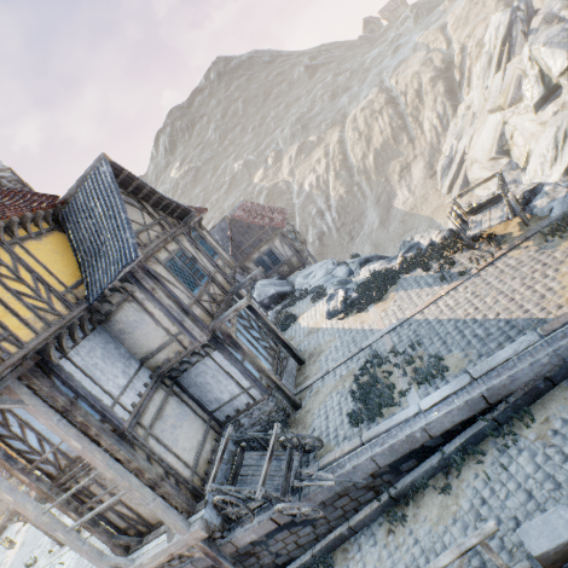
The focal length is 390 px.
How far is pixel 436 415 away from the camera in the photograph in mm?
8597

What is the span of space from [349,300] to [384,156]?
41.9 meters

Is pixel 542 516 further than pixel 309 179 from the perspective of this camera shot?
No

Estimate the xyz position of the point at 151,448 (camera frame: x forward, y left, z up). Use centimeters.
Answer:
(1016, 354, -441)

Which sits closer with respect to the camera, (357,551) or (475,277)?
(357,551)

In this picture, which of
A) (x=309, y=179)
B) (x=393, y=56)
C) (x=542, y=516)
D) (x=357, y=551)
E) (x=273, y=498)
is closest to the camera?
(x=542, y=516)

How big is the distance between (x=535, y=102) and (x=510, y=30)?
9.32m

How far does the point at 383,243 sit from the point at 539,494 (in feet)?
129

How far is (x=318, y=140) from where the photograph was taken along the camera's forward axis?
2752 inches

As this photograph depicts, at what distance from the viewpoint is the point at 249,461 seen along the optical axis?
35.3 feet

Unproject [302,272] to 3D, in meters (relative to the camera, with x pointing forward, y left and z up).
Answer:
(25.73, -1.23, 0.74)

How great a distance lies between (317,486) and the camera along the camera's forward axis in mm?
9362

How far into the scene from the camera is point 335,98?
79203mm

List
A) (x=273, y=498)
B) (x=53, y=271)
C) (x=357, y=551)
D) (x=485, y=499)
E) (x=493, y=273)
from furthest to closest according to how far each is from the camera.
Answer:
(x=493, y=273), (x=53, y=271), (x=357, y=551), (x=273, y=498), (x=485, y=499)

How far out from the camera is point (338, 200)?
54.2 meters

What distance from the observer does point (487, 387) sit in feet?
27.1

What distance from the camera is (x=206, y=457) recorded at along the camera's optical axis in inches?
460

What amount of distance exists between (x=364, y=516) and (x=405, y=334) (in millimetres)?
5255

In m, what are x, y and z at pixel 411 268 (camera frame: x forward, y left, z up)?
(15.17, -4.96, 0.57)

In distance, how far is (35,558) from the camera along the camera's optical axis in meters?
18.4

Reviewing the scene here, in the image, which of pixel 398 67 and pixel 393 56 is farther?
pixel 393 56

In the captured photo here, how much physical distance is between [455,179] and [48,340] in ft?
136

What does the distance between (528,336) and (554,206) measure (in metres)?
5.47
